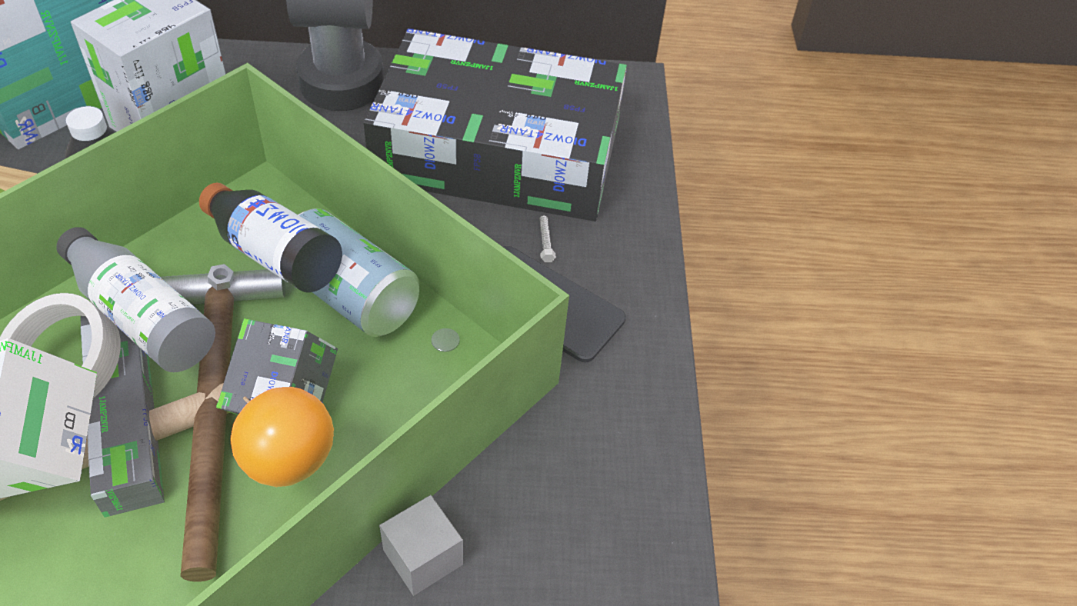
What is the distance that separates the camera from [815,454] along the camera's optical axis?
1.538 m

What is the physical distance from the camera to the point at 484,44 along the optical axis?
1026mm

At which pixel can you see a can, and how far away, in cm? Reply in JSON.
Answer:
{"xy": [366, 280], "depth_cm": 81.9}

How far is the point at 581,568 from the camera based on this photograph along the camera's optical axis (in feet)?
2.463

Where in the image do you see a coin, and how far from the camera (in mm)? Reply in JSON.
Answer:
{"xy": [445, 340], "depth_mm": 874}

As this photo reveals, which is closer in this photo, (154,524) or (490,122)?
(154,524)

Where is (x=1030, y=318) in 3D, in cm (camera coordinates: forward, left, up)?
(173.7, -86.6, -2.8)

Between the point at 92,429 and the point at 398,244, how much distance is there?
30.1 centimetres

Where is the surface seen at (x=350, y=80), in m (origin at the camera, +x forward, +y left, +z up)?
(1.046, 0.199, 0.236)

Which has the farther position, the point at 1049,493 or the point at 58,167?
the point at 1049,493

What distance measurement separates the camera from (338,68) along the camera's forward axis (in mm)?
1043

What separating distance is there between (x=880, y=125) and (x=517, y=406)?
150.3cm

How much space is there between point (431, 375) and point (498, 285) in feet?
0.331

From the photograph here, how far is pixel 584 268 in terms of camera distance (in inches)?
37.11

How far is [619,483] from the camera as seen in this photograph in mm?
799

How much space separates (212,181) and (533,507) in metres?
0.461

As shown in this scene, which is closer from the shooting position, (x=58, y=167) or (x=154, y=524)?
(x=154, y=524)

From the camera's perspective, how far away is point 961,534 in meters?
1.464

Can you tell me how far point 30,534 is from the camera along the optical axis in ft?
2.432
